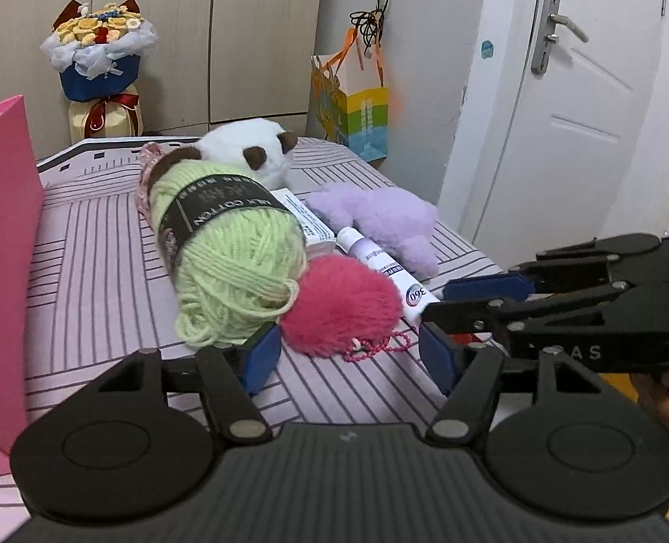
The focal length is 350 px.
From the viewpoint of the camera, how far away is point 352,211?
0.263 m

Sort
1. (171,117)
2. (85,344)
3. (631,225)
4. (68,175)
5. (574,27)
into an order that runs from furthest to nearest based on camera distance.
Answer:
(631,225) → (171,117) → (574,27) → (68,175) → (85,344)

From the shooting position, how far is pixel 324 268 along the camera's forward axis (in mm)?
188

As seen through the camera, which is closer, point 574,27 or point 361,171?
point 361,171

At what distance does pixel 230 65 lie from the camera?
85.7 centimetres

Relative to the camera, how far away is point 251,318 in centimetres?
16.2

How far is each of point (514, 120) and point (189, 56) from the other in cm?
85.9

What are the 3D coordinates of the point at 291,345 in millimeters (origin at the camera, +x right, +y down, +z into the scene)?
(-23, 39, 180)

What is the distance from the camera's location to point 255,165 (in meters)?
0.248

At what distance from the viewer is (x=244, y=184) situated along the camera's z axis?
18.0 cm

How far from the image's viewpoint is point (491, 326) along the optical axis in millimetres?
149

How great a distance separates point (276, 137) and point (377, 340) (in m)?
0.178

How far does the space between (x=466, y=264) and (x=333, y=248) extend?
0.362 ft

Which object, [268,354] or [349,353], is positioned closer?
[268,354]

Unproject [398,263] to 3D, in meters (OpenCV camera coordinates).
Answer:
(0.044, -0.006, 0.239)

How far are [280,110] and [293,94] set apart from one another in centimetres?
6.7

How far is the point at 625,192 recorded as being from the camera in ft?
3.211
